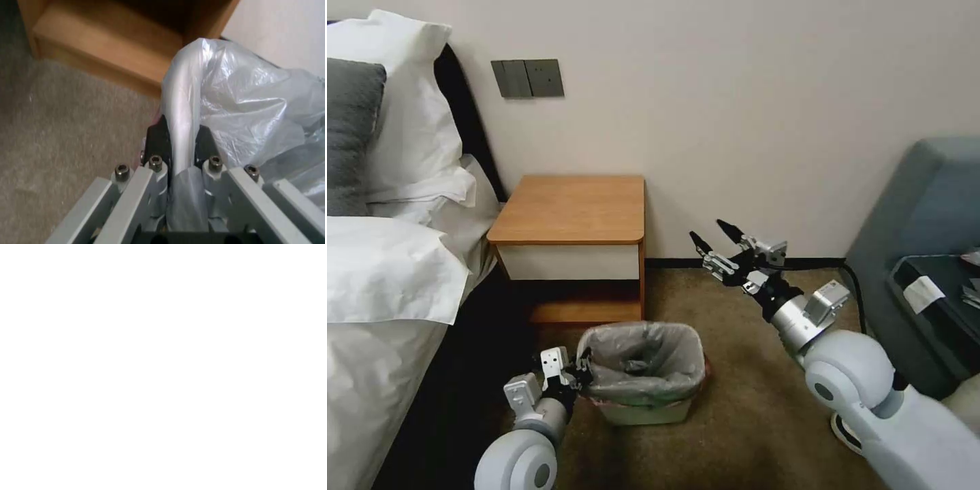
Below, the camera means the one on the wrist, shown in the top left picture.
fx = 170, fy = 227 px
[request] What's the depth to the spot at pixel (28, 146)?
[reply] approx. 33.4 centimetres
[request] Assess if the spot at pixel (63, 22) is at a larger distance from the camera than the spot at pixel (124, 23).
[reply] no
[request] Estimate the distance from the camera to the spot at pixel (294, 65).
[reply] approx. 72.5 centimetres
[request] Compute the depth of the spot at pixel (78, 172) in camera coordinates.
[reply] approx. 34.8 centimetres
